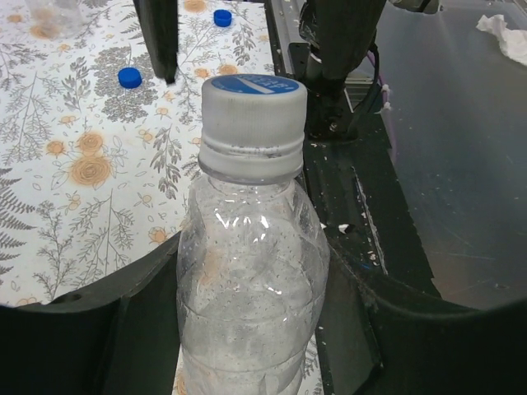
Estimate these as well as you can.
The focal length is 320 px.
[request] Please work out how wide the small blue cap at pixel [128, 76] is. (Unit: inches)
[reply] 1.2
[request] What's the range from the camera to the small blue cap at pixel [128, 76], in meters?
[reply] 0.436
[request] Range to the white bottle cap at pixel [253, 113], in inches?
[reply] 3.2
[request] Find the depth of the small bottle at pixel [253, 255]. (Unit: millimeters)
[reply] 98
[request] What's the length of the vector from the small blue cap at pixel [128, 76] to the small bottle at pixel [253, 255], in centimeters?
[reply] 42.3
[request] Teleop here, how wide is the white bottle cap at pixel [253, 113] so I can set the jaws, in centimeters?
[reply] 2.9
